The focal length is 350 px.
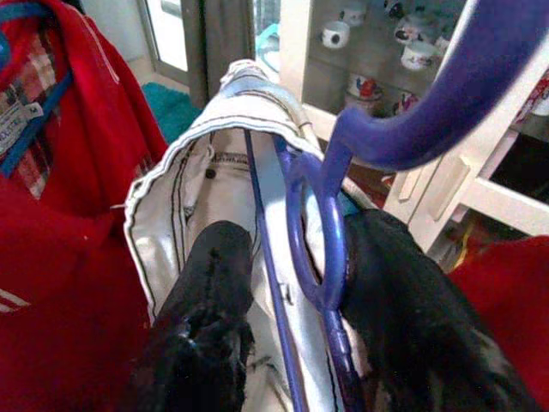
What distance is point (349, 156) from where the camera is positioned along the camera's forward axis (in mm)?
66

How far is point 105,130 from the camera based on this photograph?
0.32m

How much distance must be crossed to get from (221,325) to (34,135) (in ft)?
0.94

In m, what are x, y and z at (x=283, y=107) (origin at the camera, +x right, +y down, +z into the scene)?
(0.003, -0.034, 0.124)

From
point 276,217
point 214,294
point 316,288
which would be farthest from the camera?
point 276,217

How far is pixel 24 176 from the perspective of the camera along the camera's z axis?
0.27m

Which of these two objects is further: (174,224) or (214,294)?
(174,224)

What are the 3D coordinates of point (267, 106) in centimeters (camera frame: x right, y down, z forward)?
(-0.2, -3.1, 11.5)

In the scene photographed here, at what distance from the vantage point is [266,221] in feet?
0.43

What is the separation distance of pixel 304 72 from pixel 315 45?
0.05m

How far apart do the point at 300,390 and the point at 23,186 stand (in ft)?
0.89

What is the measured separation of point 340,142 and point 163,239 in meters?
0.10

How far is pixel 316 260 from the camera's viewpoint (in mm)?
90

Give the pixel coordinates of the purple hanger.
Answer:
(322, 258)

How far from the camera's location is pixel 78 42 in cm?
28.3

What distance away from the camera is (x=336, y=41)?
625mm

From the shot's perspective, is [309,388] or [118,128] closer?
[309,388]

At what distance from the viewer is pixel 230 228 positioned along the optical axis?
0.09m
